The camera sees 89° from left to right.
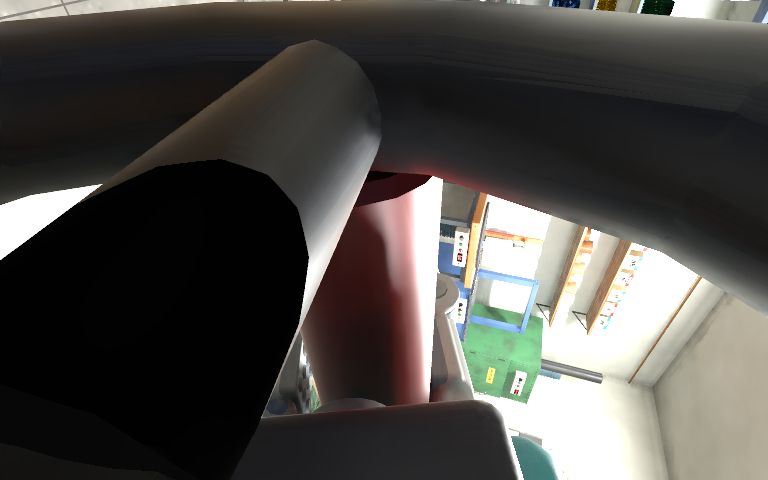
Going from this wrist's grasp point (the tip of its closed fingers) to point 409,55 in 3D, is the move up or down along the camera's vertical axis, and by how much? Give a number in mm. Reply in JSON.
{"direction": "up", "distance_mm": 17}

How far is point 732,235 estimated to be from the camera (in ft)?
0.073

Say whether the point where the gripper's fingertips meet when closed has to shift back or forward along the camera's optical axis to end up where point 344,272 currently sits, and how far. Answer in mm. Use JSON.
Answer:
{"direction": "back", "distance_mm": 77}

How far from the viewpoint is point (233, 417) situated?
0.020 metres

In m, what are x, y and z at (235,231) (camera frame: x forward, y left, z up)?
(0.031, 0.012, 0.001)

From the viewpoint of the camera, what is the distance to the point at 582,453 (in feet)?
11.932

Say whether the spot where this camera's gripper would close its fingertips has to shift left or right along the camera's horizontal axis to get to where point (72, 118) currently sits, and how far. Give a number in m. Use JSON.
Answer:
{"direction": "left", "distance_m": 0.020}

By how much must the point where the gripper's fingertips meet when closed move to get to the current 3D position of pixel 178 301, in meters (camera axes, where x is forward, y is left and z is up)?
(-0.095, 0.006, -0.001)

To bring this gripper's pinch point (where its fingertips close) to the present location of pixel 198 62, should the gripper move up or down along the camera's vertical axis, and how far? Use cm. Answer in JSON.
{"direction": "up", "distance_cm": 1.8}

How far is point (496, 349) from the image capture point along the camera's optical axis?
144.72 inches

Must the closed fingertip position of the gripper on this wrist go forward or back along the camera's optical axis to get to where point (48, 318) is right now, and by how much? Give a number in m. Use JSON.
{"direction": "back", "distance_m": 0.101}

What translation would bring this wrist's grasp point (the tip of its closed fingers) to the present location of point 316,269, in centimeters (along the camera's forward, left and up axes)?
(-9.9, -0.3, 0.1)

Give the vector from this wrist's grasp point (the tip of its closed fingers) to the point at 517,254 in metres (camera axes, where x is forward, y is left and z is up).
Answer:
(3.469, -1.222, -0.129)

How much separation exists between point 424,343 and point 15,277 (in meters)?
0.050

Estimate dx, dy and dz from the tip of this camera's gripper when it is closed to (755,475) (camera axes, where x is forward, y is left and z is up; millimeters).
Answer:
(2346, -2330, -1470)

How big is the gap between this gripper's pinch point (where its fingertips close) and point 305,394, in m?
0.048

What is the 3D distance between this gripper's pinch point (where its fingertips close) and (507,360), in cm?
380.6

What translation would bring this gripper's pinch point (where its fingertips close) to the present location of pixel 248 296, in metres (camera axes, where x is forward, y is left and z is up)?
(-0.093, 0.002, -0.001)
